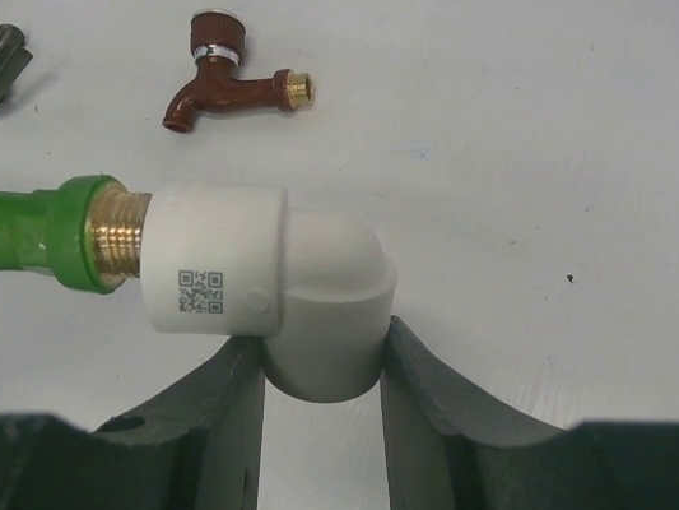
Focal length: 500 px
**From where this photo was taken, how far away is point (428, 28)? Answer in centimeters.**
34.2 cm

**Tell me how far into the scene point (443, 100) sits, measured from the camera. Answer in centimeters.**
32.4 cm

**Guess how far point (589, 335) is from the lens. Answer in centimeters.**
26.5 cm

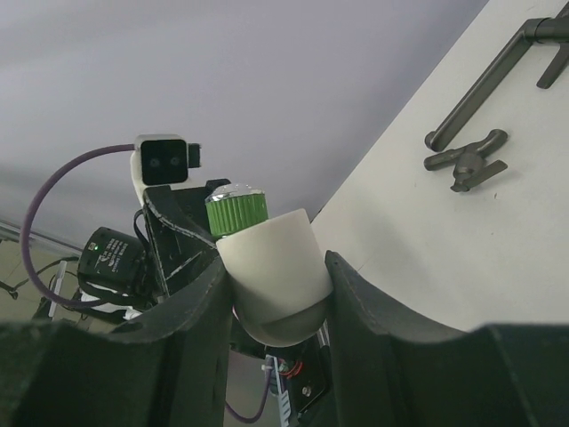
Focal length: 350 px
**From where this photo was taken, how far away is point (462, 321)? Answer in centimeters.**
35.7 cm

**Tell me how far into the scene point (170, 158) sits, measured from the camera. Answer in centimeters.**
30.7 cm

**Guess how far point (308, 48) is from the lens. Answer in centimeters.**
61.8 cm

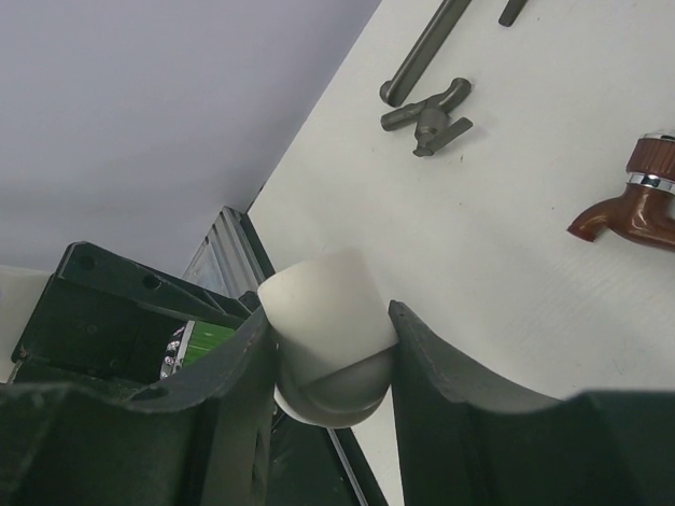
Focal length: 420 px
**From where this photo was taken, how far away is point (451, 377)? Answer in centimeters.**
8.1 cm

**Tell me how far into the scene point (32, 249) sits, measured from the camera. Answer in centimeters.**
66.9 cm

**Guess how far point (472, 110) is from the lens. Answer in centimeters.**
41.5 cm

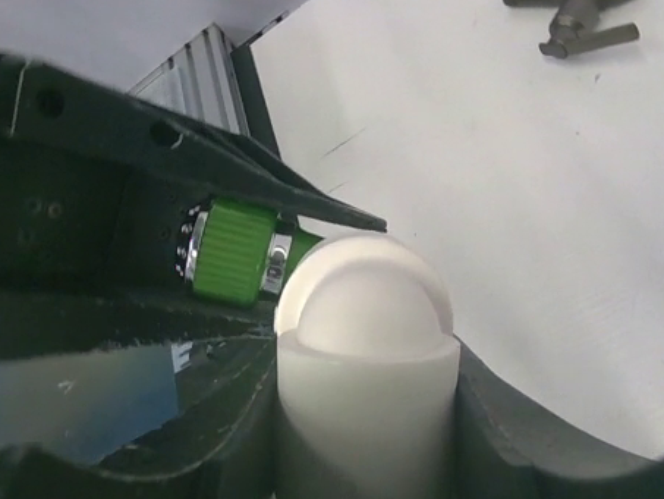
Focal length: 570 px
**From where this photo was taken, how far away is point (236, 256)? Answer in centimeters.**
18.7 cm

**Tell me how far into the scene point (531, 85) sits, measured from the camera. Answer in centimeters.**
44.1 cm

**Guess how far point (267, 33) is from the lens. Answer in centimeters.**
66.0 cm

